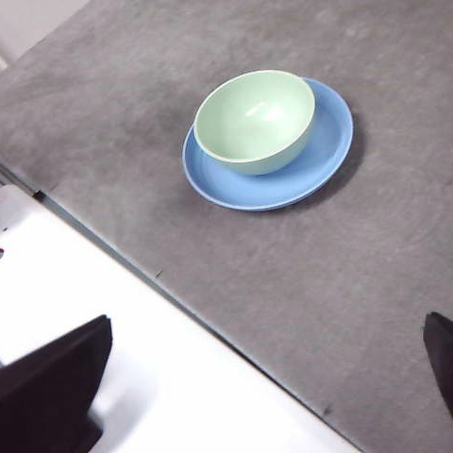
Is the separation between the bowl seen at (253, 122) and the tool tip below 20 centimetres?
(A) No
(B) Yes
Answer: A
